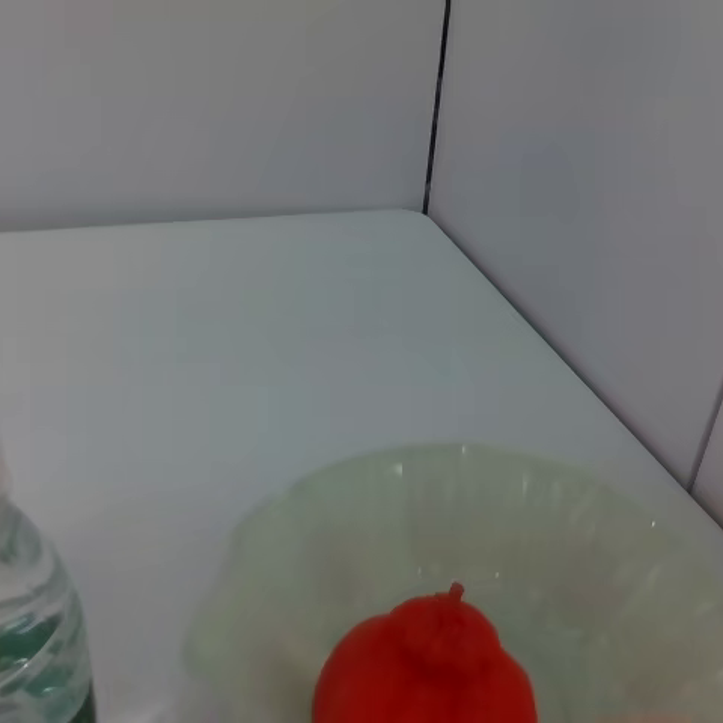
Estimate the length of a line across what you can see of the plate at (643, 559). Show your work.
True size ~ 21.3 cm
Edges: (219, 583), (720, 583)
Size in pixels = 720 - 219 = 501 px
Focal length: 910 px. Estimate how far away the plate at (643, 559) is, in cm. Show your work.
Depth = focal length * true size / size in pixels = 910 * 21.3 / 501 = 38.7 cm
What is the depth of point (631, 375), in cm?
57.7
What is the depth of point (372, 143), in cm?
78.9
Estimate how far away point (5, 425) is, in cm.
51.4
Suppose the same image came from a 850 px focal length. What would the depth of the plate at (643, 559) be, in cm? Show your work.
Depth = focal length * true size / size in pixels = 850 * 21.3 / 501 = 36.1 cm
